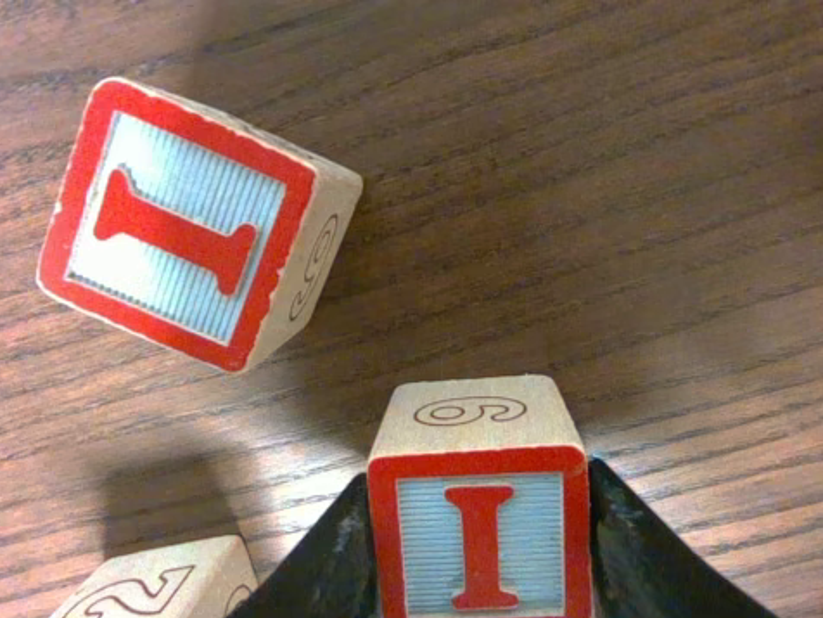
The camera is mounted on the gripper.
How far are the gripper fingertips from the cube at (203, 215)?
Answer: roughly 2.4 in
